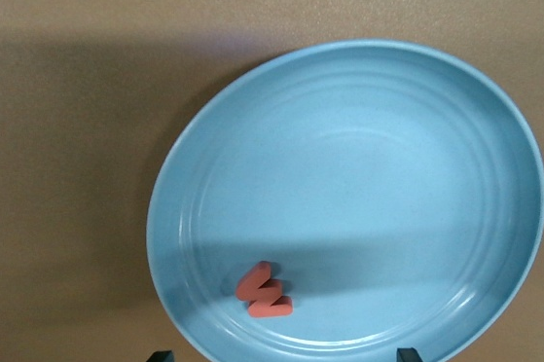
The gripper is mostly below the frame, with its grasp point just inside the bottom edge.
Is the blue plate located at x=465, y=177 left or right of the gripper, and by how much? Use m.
right 0.091
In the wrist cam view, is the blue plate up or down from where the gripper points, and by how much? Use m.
up 0.076
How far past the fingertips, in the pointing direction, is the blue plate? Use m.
0.040
